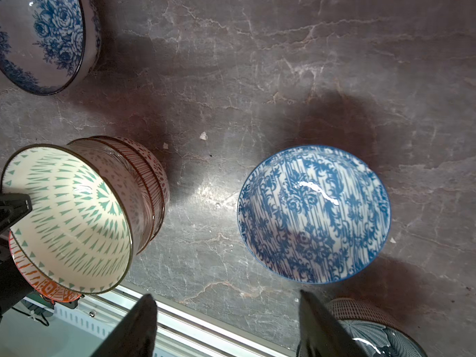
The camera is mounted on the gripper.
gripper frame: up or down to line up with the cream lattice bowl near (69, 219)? down
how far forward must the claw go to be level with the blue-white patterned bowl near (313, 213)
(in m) 0.133
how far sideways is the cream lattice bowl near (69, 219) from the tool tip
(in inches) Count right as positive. -6.0
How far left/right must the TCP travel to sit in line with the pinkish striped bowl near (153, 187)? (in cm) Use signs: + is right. -6.3
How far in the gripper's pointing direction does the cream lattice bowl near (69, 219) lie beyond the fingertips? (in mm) 120
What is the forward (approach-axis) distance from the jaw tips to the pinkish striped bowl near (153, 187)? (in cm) 11.3
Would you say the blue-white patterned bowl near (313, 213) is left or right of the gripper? right
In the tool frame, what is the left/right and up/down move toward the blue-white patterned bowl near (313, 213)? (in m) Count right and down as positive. (0.089, 0.049)
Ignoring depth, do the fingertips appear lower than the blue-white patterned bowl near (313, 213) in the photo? yes
